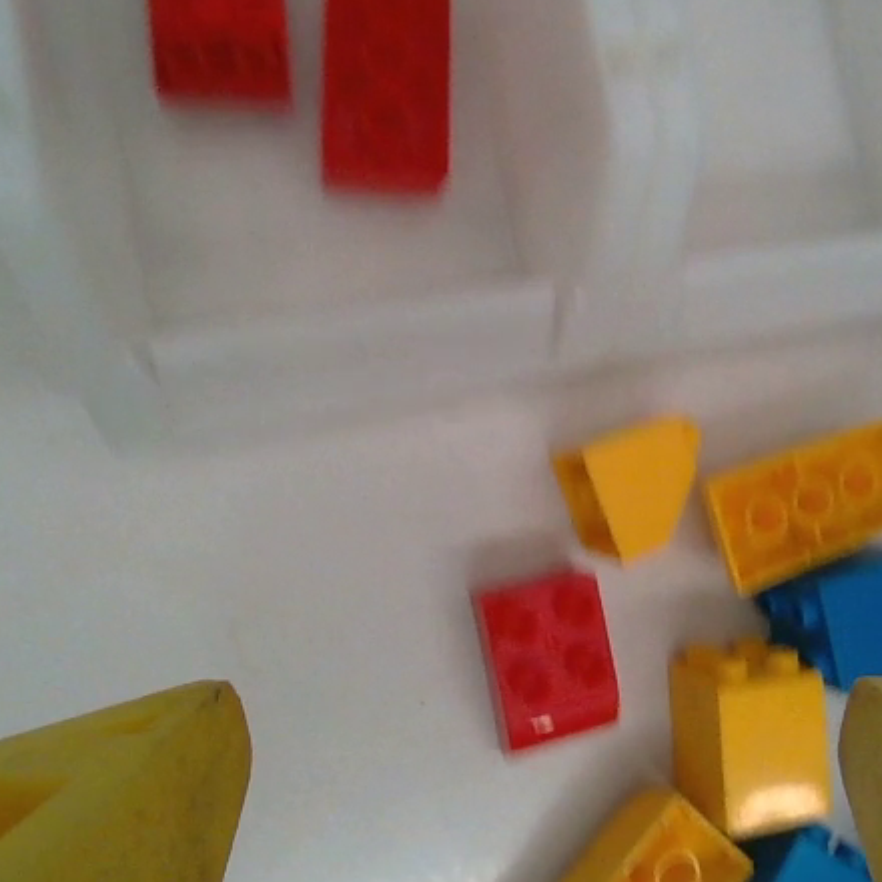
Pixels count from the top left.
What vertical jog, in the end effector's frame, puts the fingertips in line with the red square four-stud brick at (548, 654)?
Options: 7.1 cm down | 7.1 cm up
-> 7.1 cm down
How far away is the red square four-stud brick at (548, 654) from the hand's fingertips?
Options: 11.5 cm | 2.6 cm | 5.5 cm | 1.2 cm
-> 11.5 cm
